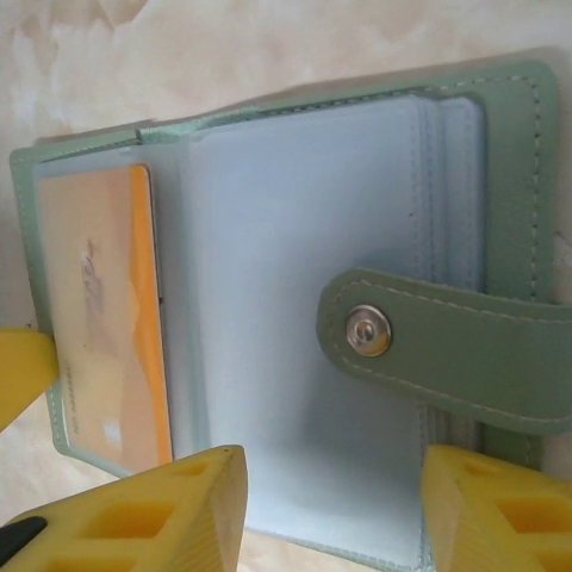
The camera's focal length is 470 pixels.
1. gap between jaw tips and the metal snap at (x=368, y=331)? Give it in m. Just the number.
0.029
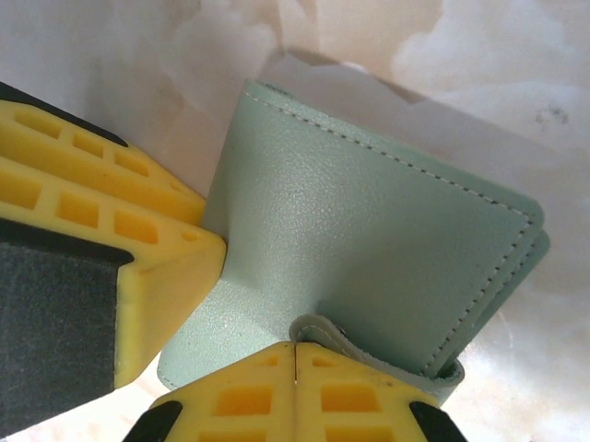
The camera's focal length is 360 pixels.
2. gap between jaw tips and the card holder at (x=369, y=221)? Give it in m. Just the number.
0.041
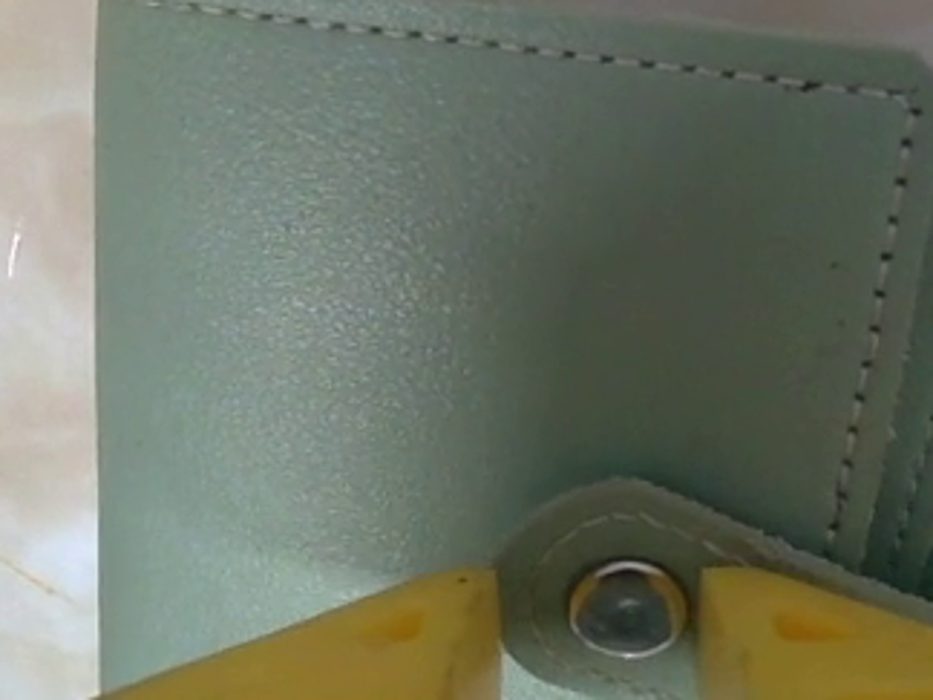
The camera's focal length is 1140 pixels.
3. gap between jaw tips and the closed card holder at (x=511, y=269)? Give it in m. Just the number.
0.031
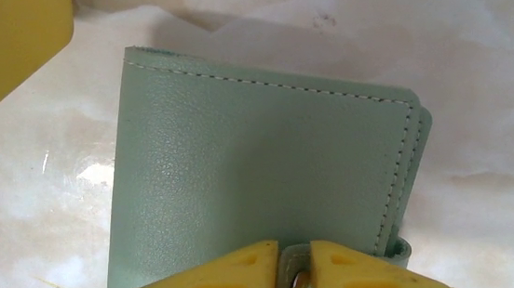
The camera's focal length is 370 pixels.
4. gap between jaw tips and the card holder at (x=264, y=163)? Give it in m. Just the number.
0.027
